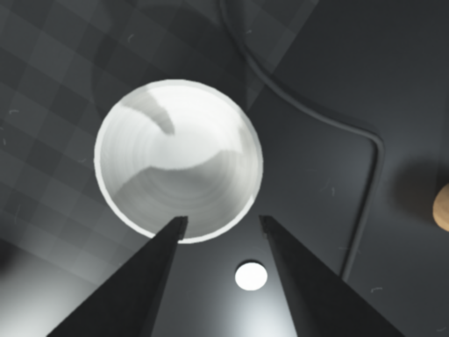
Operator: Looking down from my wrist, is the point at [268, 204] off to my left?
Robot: No.
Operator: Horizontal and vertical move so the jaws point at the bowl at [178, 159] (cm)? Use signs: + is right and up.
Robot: (-3.1, 2.8)
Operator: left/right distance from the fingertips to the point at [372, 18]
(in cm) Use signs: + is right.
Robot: 9.6
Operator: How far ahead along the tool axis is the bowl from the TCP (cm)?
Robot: 3.4
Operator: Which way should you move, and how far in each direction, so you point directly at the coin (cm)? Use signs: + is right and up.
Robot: (2.3, -7.0)
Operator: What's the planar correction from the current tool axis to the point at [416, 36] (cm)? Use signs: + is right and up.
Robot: (12.6, 10.8)
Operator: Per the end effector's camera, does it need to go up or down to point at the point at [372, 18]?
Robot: up
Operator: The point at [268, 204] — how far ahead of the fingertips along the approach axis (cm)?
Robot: 3.8
